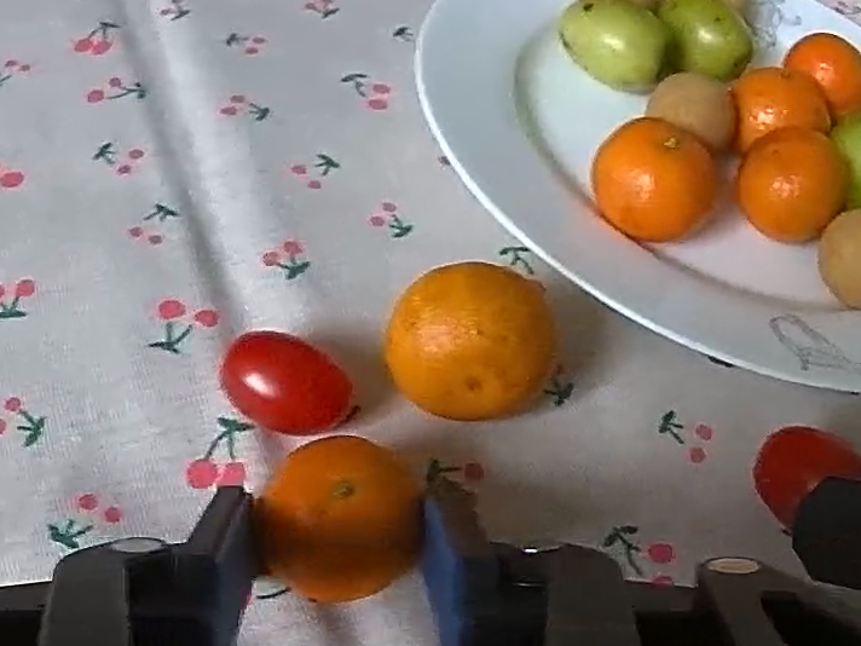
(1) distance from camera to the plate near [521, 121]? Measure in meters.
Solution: 0.247 m
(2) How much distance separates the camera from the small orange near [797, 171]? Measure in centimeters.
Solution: 21.3 cm
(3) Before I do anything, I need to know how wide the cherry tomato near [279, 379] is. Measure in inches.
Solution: 0.8 in
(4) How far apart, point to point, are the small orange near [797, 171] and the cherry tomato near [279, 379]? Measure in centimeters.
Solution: 14.4 cm
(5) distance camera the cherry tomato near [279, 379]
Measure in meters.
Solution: 0.179 m
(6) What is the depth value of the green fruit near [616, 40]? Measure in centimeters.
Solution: 25.4 cm
